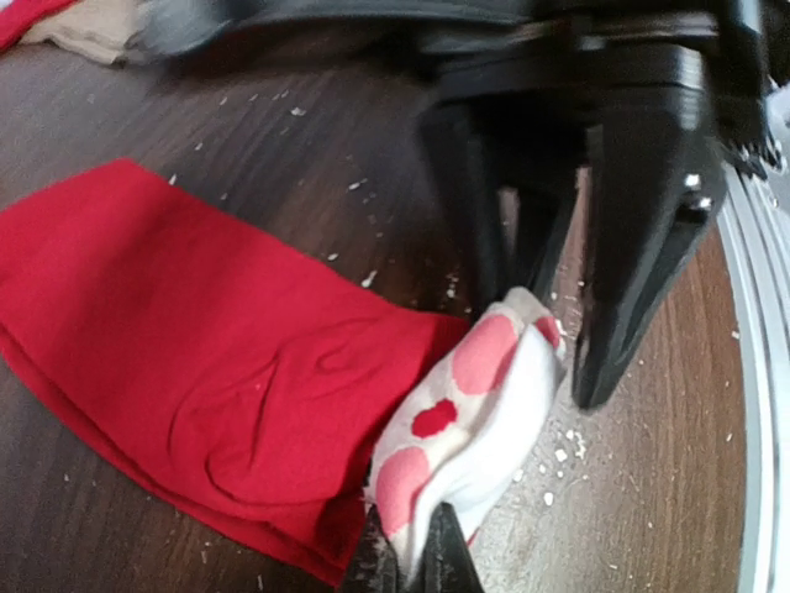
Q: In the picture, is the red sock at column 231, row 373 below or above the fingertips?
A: above
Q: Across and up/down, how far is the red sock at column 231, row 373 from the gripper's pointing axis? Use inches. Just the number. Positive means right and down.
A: [-1.9, -1.0]
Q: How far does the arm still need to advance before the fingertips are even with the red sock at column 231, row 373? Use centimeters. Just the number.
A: 2.5
